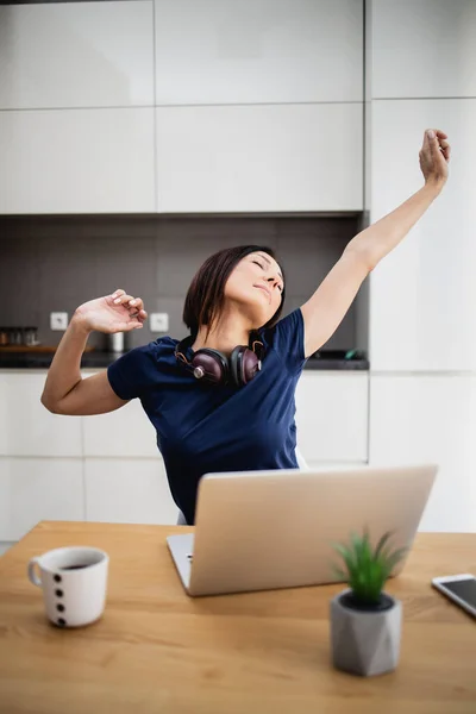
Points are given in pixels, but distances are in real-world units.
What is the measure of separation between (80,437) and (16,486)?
37 cm

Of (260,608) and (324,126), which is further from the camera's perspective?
(324,126)

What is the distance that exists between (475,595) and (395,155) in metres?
2.18

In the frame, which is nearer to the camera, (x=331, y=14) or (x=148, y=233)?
(x=331, y=14)

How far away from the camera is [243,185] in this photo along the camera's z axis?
288 centimetres

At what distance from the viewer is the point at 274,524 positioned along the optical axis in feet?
2.81

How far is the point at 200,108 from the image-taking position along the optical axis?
112 inches

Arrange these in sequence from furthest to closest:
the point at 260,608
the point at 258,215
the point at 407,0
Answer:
the point at 258,215, the point at 407,0, the point at 260,608

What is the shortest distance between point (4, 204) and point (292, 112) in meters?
1.35

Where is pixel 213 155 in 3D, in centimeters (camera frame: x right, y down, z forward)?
(-11, -88, 287)

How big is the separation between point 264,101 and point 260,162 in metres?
0.26

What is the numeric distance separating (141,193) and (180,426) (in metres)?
1.89

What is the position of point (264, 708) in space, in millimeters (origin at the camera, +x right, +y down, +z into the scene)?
(26, 346, 646)

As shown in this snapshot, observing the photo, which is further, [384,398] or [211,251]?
[211,251]

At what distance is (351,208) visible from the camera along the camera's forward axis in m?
2.85

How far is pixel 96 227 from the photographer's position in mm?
3359

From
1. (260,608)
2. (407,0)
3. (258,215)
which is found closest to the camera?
(260,608)

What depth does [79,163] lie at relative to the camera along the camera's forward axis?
2918 millimetres

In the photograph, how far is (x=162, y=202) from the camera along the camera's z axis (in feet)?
9.57

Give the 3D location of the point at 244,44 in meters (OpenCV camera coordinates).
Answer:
(0.03, -1.34, 2.81)

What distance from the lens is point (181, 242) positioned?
11.0ft

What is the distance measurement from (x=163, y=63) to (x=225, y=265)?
1.87 m

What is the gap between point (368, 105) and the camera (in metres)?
2.77
